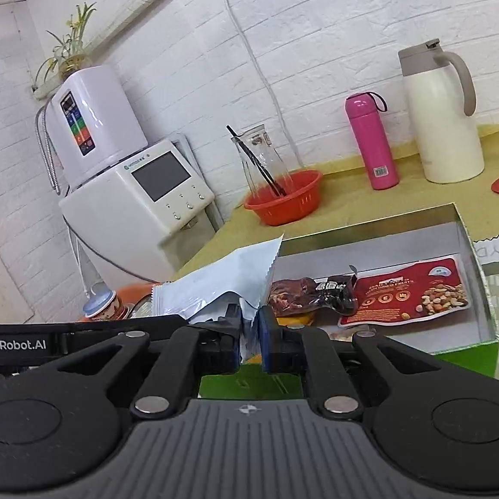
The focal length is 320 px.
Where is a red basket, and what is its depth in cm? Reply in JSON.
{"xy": [277, 211], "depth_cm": 65.1}
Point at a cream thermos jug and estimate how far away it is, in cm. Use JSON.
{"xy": [440, 98], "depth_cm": 44.8}
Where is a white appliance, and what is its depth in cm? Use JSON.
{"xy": [134, 206], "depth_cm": 75.4}
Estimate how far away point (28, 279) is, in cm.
88.8
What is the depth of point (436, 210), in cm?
31.9
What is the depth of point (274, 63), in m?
0.67
